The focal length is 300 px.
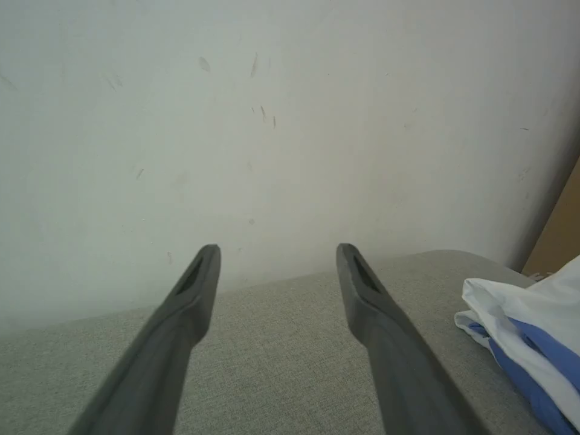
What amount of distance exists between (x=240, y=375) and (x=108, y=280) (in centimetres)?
26.2

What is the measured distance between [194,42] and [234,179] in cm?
17.2

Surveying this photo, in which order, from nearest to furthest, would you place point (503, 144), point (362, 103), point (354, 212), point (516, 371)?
point (516, 371), point (362, 103), point (354, 212), point (503, 144)

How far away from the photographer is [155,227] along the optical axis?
39.1 centimetres

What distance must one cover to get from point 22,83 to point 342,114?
38.7 cm

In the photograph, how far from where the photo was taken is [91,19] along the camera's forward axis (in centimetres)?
27.7

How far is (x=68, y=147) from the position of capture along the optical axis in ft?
1.02

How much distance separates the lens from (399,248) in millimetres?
655

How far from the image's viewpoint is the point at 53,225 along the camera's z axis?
1.101 feet

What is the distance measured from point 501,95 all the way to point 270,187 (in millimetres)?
549

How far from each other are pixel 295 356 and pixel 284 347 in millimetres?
13

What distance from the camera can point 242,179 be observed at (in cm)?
42.1

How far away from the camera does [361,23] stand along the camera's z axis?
1.349 ft

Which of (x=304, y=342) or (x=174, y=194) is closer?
(x=304, y=342)

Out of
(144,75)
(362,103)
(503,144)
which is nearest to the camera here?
(144,75)

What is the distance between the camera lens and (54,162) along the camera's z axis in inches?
12.25

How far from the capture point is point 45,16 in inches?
10.22

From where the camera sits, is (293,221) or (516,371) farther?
(293,221)

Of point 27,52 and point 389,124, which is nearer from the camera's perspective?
point 27,52

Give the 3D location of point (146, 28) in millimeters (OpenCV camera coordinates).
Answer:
(-151, -198, 301)

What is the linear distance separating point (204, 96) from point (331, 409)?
342 mm

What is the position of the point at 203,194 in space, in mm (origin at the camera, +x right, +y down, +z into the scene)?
(-119, -31, 404)

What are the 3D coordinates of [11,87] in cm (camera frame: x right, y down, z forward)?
(-26.8, -12.5, 27.0)
